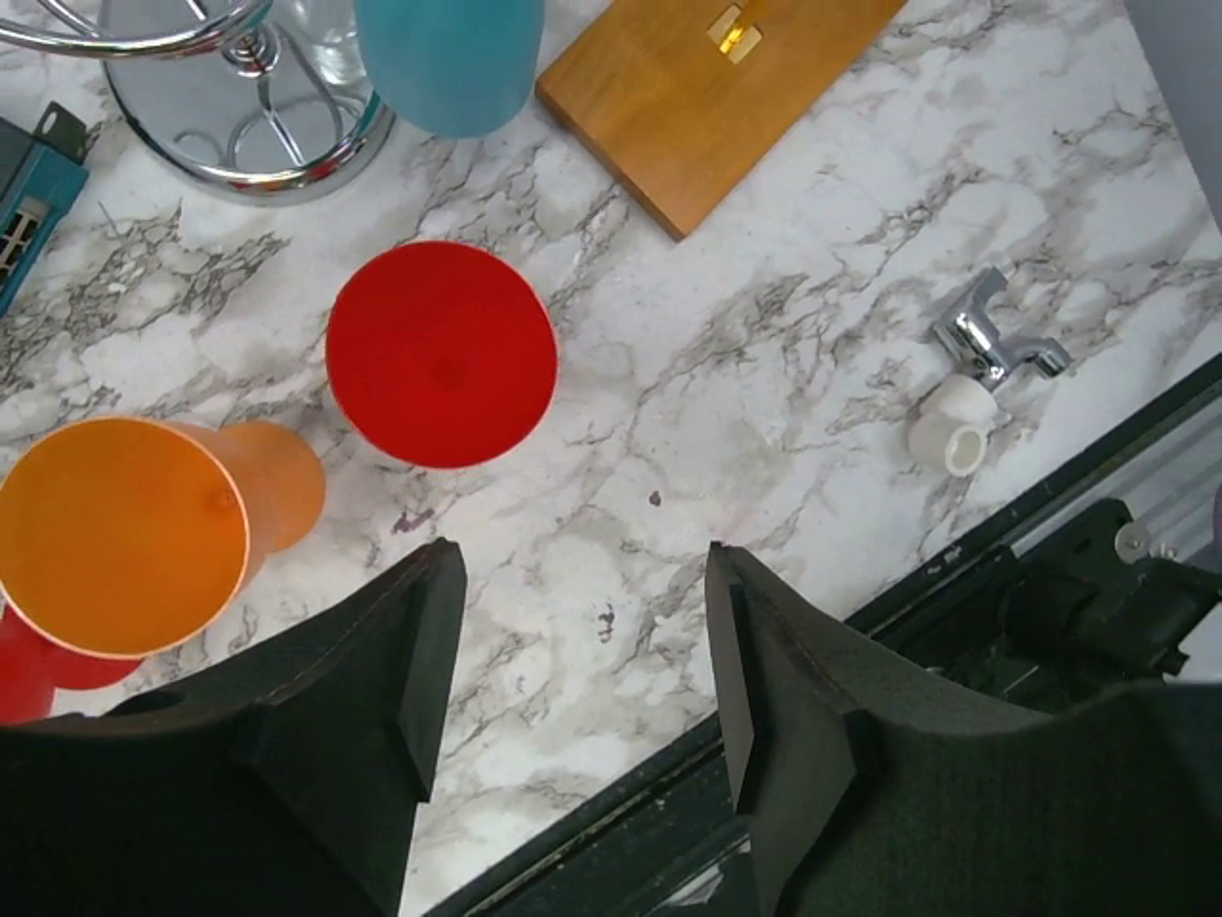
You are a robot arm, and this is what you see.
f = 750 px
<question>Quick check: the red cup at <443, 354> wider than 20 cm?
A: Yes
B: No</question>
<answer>B</answer>
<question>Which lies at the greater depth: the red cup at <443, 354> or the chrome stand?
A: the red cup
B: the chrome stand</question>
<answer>B</answer>
